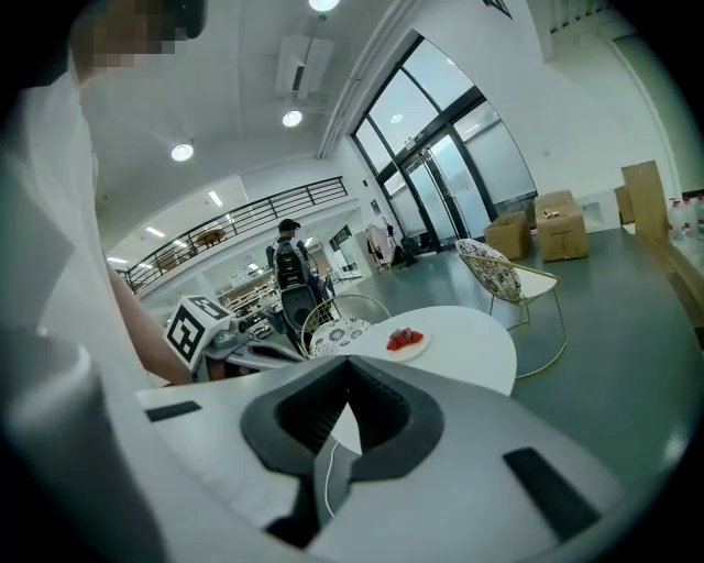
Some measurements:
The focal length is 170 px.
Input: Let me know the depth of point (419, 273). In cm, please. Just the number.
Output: 348.2
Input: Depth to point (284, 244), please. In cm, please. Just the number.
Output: 155.2
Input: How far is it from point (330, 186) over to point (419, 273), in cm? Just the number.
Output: 421.9
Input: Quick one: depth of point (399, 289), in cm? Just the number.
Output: 319.7
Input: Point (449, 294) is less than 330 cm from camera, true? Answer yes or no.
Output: yes
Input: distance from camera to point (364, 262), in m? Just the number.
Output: 6.100
